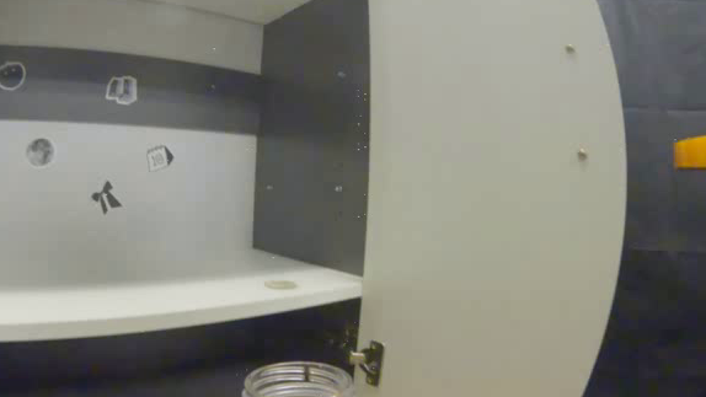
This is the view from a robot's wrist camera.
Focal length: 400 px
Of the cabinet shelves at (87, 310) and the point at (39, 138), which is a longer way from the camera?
the point at (39, 138)
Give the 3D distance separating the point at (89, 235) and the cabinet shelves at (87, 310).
9.5 inches
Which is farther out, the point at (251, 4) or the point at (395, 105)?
the point at (251, 4)
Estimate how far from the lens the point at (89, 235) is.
17.7 inches
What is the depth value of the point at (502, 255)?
12.6 inches
